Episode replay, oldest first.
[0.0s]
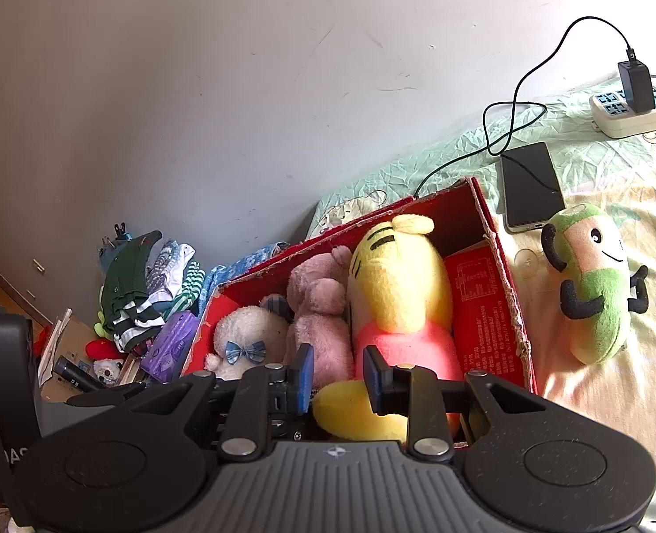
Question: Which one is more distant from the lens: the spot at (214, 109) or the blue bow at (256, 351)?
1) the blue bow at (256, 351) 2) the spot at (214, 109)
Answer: 2

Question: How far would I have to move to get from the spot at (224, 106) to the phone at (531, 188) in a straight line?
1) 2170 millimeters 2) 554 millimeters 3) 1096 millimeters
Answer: 2

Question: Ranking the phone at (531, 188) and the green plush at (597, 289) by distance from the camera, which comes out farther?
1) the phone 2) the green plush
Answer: 1

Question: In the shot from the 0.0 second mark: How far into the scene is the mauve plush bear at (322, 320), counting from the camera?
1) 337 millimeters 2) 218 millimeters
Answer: 2

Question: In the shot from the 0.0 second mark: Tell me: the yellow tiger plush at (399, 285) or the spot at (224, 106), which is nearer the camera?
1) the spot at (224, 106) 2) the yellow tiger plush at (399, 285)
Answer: 2

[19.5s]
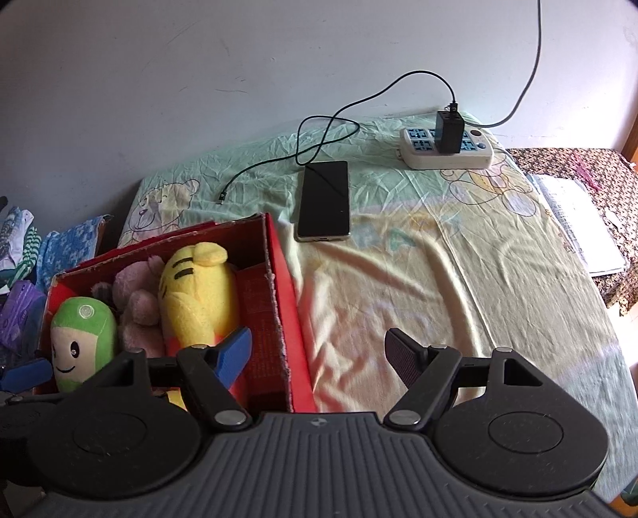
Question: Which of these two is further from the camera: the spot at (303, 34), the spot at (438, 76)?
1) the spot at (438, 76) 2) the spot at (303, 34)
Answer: 1

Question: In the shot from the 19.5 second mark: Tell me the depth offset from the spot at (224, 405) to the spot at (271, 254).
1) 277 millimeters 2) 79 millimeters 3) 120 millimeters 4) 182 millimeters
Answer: 4

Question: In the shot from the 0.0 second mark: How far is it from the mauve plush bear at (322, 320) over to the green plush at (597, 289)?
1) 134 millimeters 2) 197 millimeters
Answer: 2

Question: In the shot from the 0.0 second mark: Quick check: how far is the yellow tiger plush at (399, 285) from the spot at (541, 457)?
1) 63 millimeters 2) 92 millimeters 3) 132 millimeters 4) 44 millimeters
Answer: 3

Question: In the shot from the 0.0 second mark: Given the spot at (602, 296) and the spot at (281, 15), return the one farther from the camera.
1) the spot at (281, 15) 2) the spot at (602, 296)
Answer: 1

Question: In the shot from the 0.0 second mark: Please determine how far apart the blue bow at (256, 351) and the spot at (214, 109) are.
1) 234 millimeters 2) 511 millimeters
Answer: 2

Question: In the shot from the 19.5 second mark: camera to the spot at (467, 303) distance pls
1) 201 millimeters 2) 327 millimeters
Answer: 2

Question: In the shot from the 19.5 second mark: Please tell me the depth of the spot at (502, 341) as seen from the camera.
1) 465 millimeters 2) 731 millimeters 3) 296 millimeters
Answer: 3

